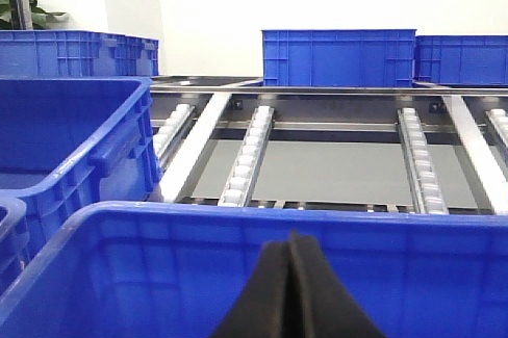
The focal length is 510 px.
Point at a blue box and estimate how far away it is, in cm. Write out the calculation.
Position in the image: (332, 58)
Edges: (263, 58), (413, 58)
Apparent size = 413 - 263 = 150 px
Actual size ≈ 42.2 cm
Depth = focal length * actual size / apparent size = 510 * 42.2 / 150 = 143.5 cm
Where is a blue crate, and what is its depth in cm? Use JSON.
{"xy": [468, 60], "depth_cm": 173.6}
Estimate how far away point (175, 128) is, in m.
1.01
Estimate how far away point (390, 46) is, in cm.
143.2
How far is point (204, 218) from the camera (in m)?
0.44
